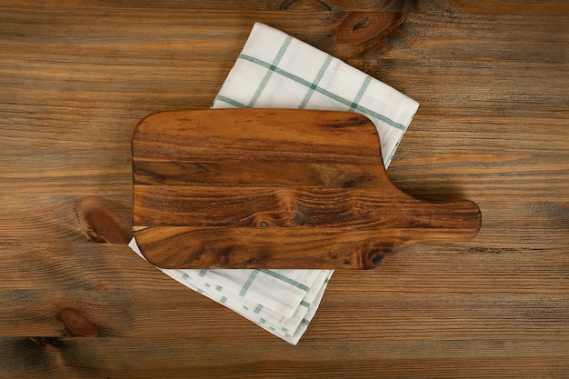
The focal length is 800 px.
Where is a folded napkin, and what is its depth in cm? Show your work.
Pixel: (293, 88)
Endpoints: (257, 323), (317, 50)
Apparent size = √((317 − 257)² + (323 − 50)²) = 280 px
Physical size ≈ 31.5 cm
Depth = focal length × physical size ÷ apparent size = 800 × 31.5 ÷ 280 = 90.0 cm
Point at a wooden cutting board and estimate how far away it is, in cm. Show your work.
Pixel: (276, 194)
Endpoints: (134, 177), (478, 215)
Apparent size = √((478 − 134)² + (215 − 177)²) = 346 px
Physical size ≈ 37.1 cm
Depth = focal length × physical size ÷ apparent size = 800 × 37.1 ÷ 346 = 85.8 cm
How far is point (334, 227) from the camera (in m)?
0.86
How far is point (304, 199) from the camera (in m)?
0.86
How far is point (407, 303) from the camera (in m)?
0.95
